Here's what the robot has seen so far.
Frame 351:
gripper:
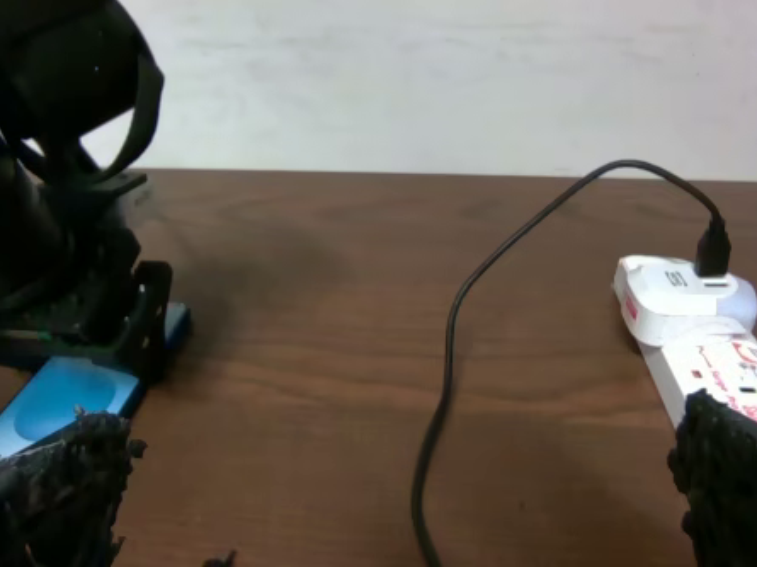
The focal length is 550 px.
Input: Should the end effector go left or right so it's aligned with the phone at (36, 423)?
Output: To center on the phone at (36, 423), the arm must translate left.
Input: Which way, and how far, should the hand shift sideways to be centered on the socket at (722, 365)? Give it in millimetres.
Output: I need to move sideways to line up with the socket at (722, 365), and the move is 186 millimetres right.
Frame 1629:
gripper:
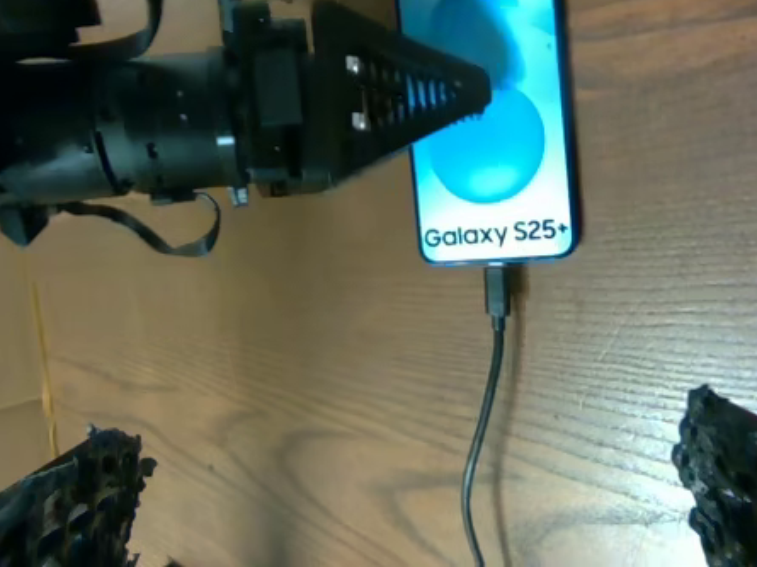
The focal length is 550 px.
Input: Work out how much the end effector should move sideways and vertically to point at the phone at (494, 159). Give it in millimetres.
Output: Aiming the tool tip at the phone at (494, 159) without moving forward requires 49 millimetres right and 6 millimetres up.
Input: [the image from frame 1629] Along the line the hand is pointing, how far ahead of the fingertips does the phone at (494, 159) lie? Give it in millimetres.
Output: Counting only the direction the gripper points, the phone at (494, 159) is ahead of the jaw tips by 182 millimetres.
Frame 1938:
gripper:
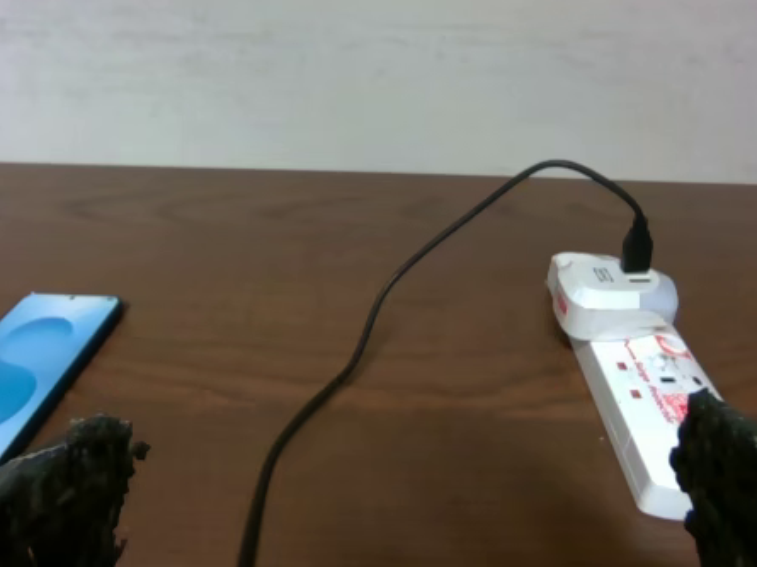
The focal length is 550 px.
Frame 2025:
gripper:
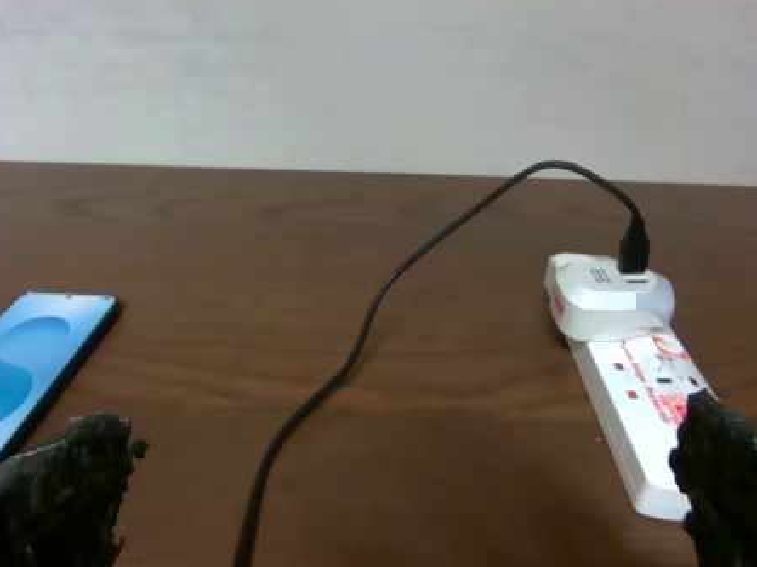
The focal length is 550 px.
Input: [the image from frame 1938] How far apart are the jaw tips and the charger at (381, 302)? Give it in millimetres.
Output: Straight-line range from the fingertips to the charger at (381, 302): 305 millimetres.
